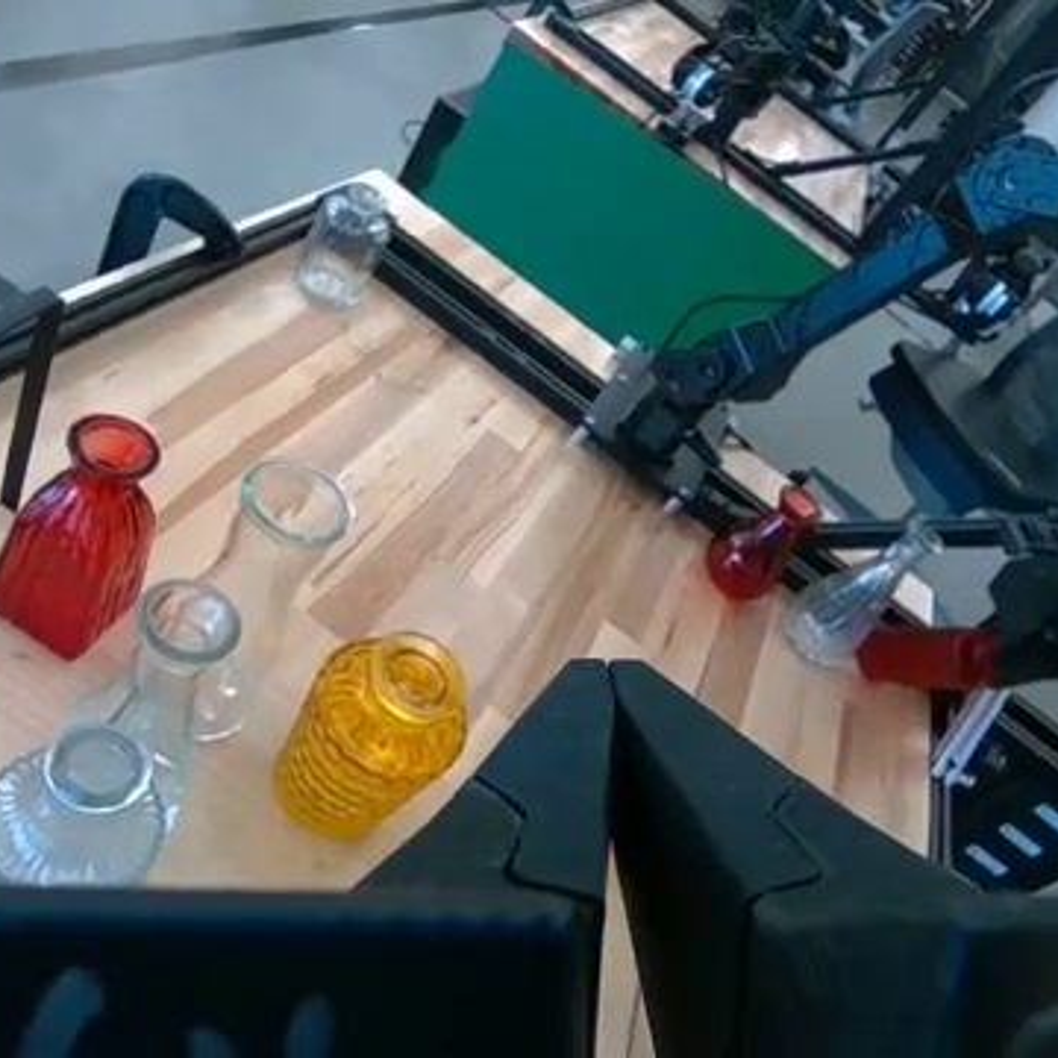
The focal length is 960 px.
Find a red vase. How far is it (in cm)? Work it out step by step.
Position in the image: (74, 553)
Opposite edges: (27, 503), (145, 562)
Size in pixels = sqrt((145 - 27)**2 + (562 - 503)**2) = 132 px
True size ~ 5.8 cm
Depth = focal length * true size / size in pixels = 960 * 5.8 / 132 = 42.2 cm
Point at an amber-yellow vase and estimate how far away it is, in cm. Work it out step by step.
Position in the image: (377, 739)
Opposite edges: (307, 702), (442, 769)
Size in pixels = sqrt((442 - 307)**2 + (769 - 702)**2) = 151 px
True size ~ 6.5 cm
Depth = focal length * true size / size in pixels = 960 * 6.5 / 151 = 41.3 cm
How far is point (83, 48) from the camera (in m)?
2.557
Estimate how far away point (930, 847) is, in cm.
75.2
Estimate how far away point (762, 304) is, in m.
1.757
